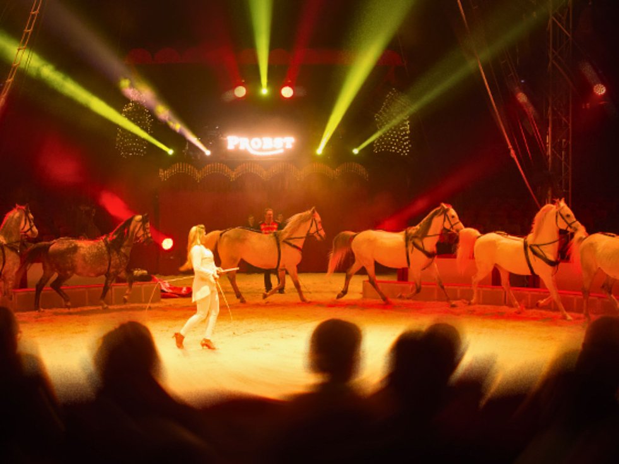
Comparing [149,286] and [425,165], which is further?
[425,165]

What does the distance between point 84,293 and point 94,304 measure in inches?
12.3

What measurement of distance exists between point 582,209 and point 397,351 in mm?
14081

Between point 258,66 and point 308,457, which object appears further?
point 258,66

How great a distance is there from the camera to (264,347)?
731 cm

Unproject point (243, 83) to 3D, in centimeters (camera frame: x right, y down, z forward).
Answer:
(-209, -471, 1744)

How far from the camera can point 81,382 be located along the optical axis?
3.45 meters

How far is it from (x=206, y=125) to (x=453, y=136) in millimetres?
7856

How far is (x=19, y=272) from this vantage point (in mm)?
9875

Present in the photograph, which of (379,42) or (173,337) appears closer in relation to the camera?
(173,337)

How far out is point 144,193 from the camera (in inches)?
704

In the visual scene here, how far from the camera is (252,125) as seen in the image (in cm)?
1828

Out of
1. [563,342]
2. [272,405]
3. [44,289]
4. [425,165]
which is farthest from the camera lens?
[425,165]

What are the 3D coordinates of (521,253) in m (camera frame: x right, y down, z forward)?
(3.81, 0.39, 9.91)

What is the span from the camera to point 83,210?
1544 cm

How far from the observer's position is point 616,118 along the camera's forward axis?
48.3 ft

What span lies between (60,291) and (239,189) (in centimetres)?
871

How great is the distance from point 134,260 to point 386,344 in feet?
42.1

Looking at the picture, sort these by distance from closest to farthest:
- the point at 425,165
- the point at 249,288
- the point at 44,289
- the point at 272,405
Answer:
the point at 272,405 → the point at 44,289 → the point at 249,288 → the point at 425,165

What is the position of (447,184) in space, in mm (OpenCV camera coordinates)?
(4328, -1476, 17281)

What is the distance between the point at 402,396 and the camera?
2.92 metres

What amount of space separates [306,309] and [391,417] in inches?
310

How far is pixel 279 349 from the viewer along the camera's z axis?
281 inches
